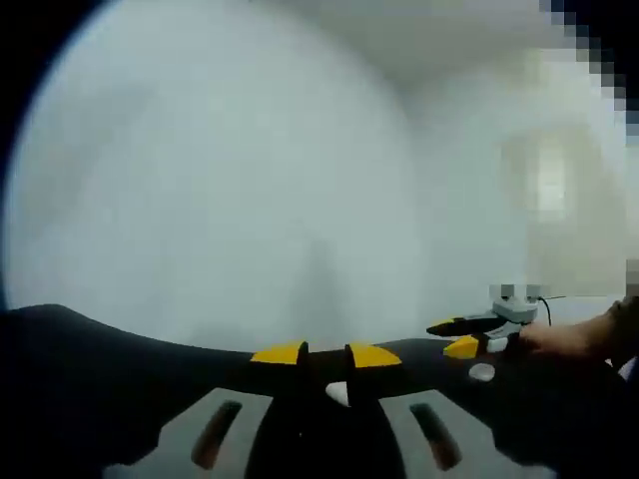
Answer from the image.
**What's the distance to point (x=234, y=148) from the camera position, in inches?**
17.4 inches

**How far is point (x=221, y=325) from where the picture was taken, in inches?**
14.8 inches

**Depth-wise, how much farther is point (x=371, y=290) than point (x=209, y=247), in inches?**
11.6 inches

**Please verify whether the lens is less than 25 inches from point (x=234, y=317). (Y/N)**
Y

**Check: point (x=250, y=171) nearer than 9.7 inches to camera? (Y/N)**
N

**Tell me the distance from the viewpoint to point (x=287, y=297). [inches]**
19.2 inches

